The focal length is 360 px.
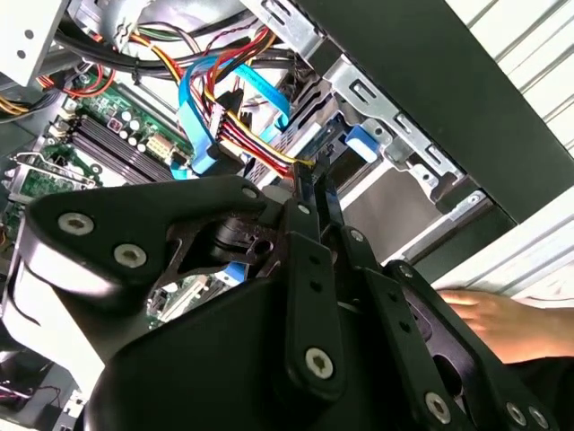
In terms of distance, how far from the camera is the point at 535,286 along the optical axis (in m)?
0.429

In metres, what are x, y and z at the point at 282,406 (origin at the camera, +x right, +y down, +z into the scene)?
(-0.001, 0.034, 0.062)

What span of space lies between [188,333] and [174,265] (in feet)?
0.114

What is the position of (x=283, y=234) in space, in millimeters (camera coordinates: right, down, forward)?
(-1, 6, 102)

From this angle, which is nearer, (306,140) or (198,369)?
(198,369)

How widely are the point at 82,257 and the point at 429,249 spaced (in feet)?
0.554

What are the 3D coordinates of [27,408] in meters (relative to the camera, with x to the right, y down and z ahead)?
(-0.227, 0.170, 0.308)

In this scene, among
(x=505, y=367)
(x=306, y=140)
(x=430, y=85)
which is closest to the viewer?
(x=505, y=367)

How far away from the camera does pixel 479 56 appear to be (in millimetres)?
136

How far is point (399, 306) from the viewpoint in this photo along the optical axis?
0.092m

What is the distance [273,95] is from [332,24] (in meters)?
0.080

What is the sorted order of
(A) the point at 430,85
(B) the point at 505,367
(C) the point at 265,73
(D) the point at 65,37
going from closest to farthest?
(B) the point at 505,367 < (A) the point at 430,85 < (D) the point at 65,37 < (C) the point at 265,73

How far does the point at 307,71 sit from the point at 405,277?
0.194m

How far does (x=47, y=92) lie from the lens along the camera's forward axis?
0.875ft

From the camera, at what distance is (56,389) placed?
33.2 centimetres

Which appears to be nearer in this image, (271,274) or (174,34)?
(271,274)

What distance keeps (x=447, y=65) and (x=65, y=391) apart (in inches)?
16.16

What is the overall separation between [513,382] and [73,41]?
26.6 centimetres

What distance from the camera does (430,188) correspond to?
0.605 ft

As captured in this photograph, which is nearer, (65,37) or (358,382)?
(358,382)

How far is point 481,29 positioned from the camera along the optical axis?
0.933ft

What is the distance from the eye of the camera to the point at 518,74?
0.303 meters

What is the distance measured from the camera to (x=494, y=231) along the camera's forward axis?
0.178 metres
